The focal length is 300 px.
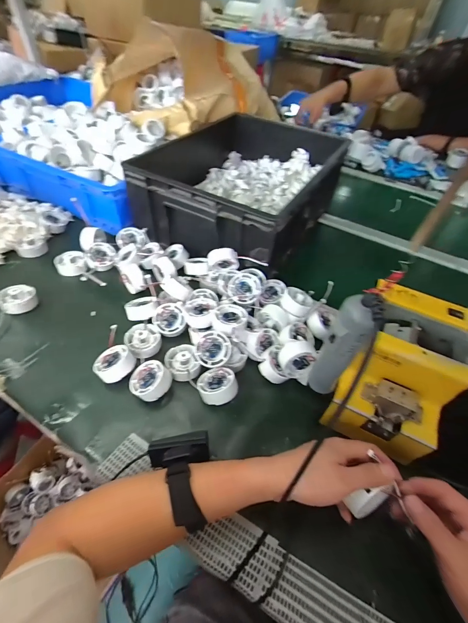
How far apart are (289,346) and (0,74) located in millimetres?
1370

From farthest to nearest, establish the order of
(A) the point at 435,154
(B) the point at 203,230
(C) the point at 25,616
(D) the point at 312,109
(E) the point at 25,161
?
(A) the point at 435,154
(D) the point at 312,109
(E) the point at 25,161
(B) the point at 203,230
(C) the point at 25,616

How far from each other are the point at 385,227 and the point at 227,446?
102.7cm

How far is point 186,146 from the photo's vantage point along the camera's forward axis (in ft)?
3.555

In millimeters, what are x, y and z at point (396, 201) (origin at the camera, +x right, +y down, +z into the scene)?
(549, -372, 1017)

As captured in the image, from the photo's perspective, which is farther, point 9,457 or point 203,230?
point 9,457

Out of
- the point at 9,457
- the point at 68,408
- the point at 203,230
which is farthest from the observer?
the point at 9,457

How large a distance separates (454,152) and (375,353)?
1176 mm

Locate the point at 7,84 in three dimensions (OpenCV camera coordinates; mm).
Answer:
(-800, -804, 1061)

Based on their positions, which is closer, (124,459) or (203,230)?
(124,459)

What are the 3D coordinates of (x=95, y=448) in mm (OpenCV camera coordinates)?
(-184, 182, 399)

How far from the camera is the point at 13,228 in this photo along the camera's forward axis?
2.175 feet

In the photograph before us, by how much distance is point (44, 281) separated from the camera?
23.18 inches

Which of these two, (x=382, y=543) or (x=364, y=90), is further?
(x=364, y=90)

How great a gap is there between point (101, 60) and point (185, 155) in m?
1.048

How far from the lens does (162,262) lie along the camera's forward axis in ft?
1.918

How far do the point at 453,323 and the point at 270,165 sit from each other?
0.654m

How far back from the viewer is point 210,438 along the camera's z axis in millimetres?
416

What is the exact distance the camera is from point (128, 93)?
0.904 metres

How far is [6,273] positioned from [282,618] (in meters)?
0.707

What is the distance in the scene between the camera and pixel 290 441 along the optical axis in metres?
0.416

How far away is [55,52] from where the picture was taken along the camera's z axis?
1477mm

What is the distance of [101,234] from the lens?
2.163 ft
